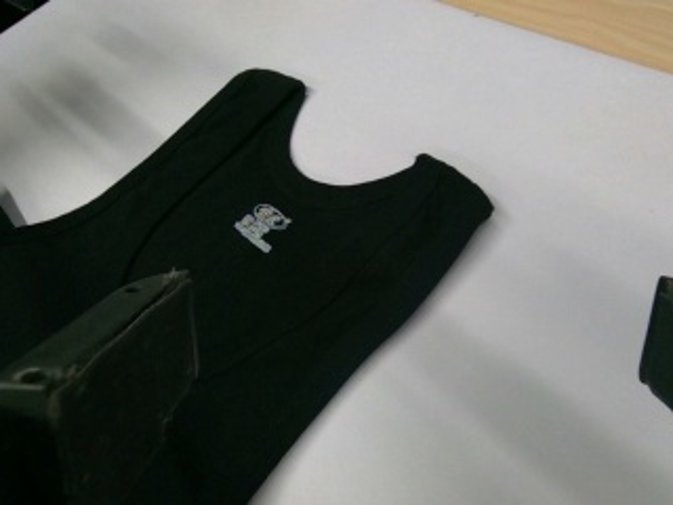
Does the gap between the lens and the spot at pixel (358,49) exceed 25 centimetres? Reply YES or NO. YES
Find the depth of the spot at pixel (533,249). approximately 20.7 centimetres
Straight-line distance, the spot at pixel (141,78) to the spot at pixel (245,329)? approximately 24.7 centimetres
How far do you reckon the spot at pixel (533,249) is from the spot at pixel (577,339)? approximately 4.6 centimetres
